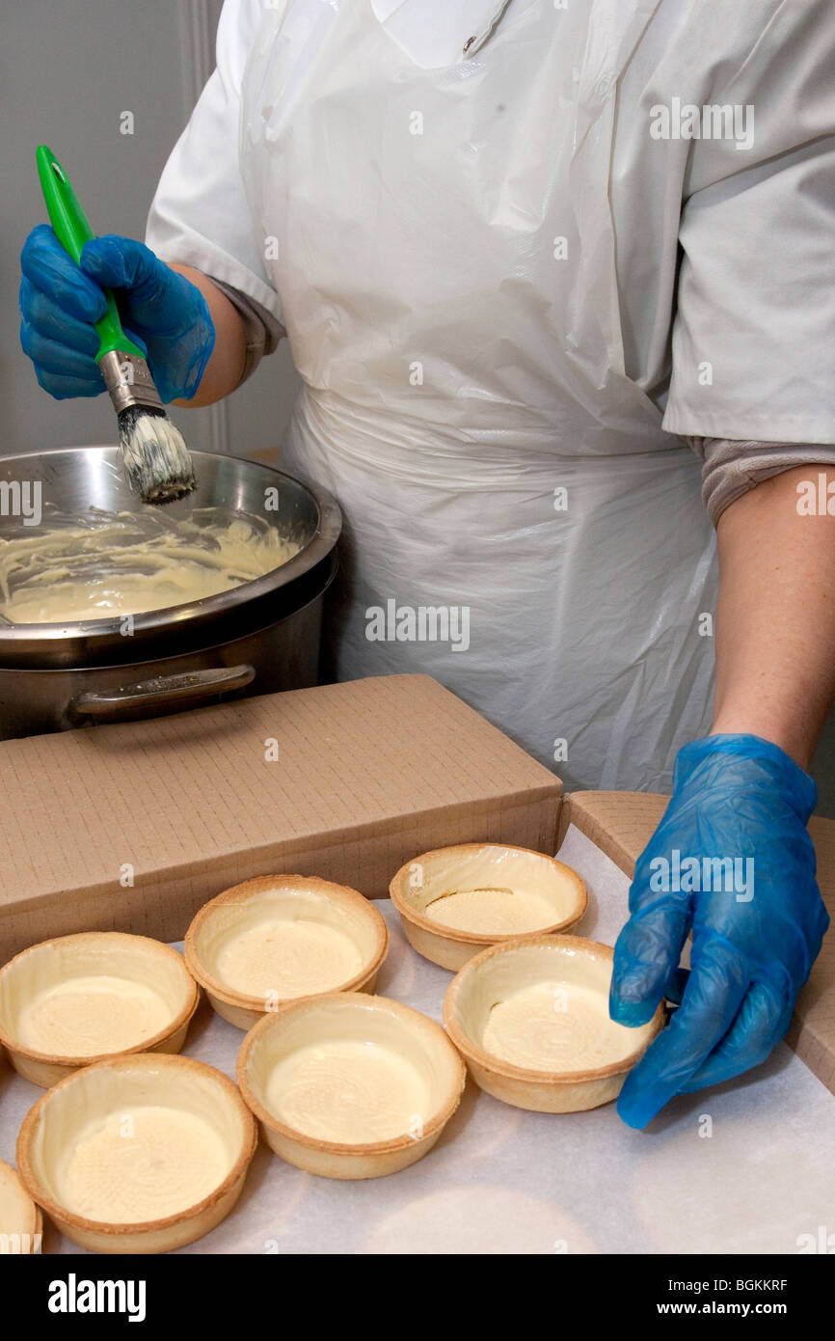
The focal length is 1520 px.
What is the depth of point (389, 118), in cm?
83.2
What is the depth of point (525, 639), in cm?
94.9
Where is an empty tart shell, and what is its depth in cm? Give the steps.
Position in the image: (138, 1152)
Edges: (20, 1173), (256, 1131)
Size in pixels = sqrt((256 - 20)^2 + (1173 - 1131)^2) = 240 px
Physical size ≈ 9.9 cm
Depth = focal length * physical size / size in pixels = 1520 * 9.9 / 240 = 62.7 cm
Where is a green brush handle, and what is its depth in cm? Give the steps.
Position in the image: (72, 244)
Edges: (40, 145), (121, 351)
Size in pixels = sqrt((121 - 40)^2 + (351 - 145)^2) = 221 px
Physical size ≈ 12.2 cm
Depth = focal length * physical size / size in pixels = 1520 * 12.2 / 221 = 83.9 cm
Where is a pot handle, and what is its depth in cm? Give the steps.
Position in the image: (160, 692)
Edges: (68, 710), (254, 673)
Size in pixels = sqrt((254 - 68)^2 + (710 - 673)^2) = 190 px
Physical size ≈ 9.6 cm
Depth = focal length * physical size / size in pixels = 1520 * 9.6 / 190 = 76.8 cm
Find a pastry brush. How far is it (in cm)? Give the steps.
Position in the image: (122, 365)
Edges: (41, 145), (171, 502)
Size in pixels = sqrt((171 - 41)^2 + (502 - 145)^2) = 380 px
Physical size ≈ 20.6 cm
Depth = focal length * physical size / size in pixels = 1520 * 20.6 / 380 = 82.4 cm
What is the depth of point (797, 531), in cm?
73.4
